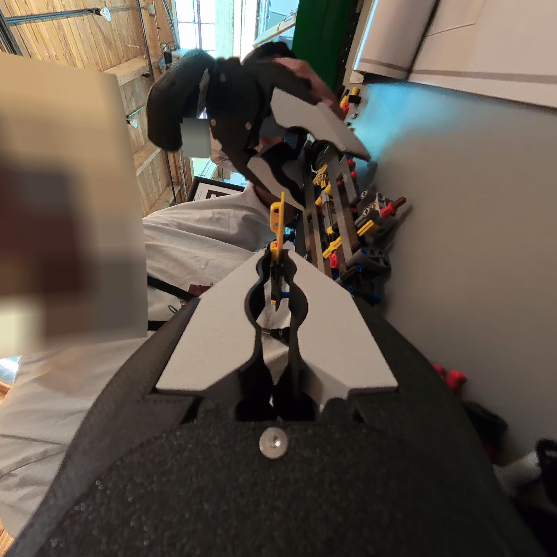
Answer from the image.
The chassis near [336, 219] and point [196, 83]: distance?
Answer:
6.2 in
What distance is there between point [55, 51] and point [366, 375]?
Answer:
176.5 in
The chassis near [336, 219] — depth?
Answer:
7.7 in
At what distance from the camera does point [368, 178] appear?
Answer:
9.1 in
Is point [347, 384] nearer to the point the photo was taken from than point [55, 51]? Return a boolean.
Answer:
true
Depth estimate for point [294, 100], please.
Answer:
8.0 in
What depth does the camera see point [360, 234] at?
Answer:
6.6 in
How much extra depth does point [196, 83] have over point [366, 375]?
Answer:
5.0 in
